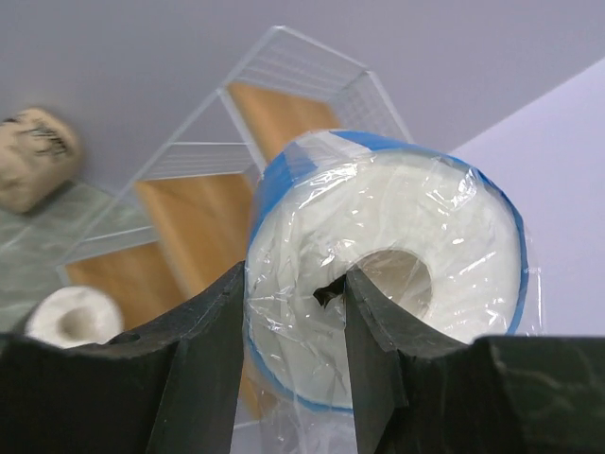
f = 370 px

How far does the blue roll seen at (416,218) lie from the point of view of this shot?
approx. 14.3 cm
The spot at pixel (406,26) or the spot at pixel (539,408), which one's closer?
the spot at pixel (539,408)
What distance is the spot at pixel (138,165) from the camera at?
approx. 62.9 cm
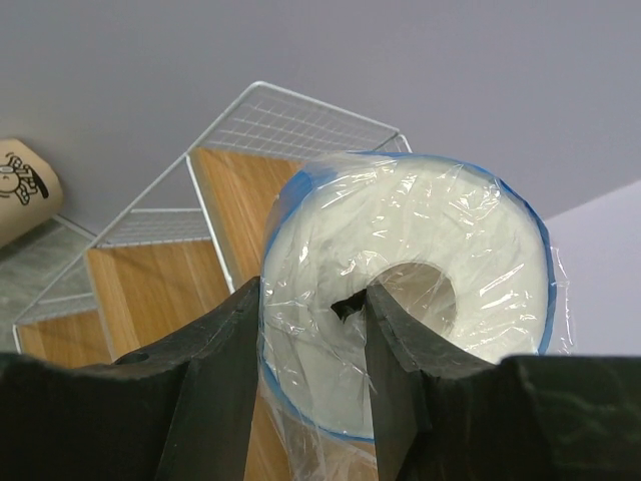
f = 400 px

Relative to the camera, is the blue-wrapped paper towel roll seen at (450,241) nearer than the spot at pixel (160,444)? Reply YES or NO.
NO
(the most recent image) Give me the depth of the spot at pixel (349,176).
approx. 13.8 cm
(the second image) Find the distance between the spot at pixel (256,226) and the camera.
approx. 27.4 cm
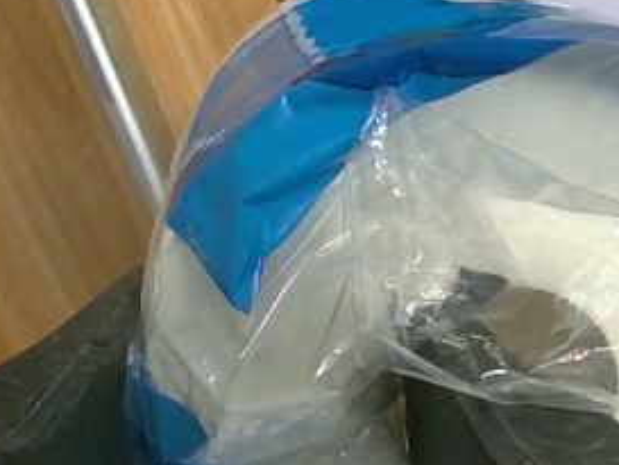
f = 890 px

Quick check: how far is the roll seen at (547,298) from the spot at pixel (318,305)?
approx. 2.8 cm
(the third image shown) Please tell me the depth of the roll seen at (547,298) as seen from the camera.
approx. 11.1 cm
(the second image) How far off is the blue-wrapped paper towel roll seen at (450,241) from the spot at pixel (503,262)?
approx. 2.3 cm
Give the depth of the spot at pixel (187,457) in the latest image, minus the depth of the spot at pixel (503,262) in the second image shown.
-3.1 cm
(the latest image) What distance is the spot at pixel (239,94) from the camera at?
approx. 12.3 cm
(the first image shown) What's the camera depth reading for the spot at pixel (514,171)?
approx. 50.5 cm
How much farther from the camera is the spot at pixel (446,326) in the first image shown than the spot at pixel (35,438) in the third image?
6.6 cm
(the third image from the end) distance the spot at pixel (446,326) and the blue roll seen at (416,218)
approx. 4.6 cm
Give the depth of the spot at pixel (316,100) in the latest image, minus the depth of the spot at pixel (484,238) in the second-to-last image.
-3.3 cm
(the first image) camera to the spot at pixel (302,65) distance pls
approx. 37.7 cm
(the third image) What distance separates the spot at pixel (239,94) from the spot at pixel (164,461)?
approx. 5.0 cm
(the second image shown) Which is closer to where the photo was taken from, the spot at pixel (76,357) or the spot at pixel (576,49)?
the spot at pixel (576,49)
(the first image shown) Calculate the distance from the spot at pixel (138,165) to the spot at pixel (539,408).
approx. 68.4 cm
